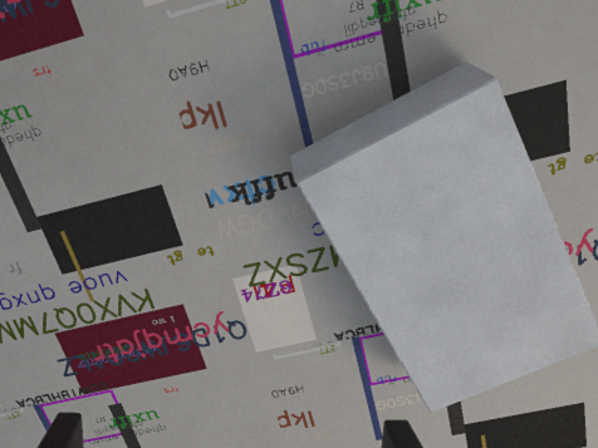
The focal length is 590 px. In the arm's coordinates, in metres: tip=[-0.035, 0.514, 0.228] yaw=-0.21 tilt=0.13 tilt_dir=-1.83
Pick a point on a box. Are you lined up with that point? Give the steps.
Box: pixel (450, 237)
Where the gripper would land: (236, 207)
Offset right in the picture ≈ 0.085 m
Offset up in the picture ≈ 0.003 m
Picture right, in the arm's axes = (cos(yaw), sin(yaw)) = (cos(-0.21), sin(-0.21)) = (0.978, -0.208)
Picture up, in the arm's axes = (-sin(yaw), cos(yaw)) = (0.208, 0.978)
Move = offset right × picture right + offset up × picture up = 0.085 × (0.978, -0.208) + 0.003 × (0.208, 0.978) = (0.084, -0.015) m
Goal = tip + move = (-0.035, 0.514) + (0.084, -0.015) = (0.049, 0.499) m
Distance to move = √(0.084² + (-0.015)²) = 0.085 m
Lined up (within 0.02 m)? 0.085 ≥ 0.02, so no
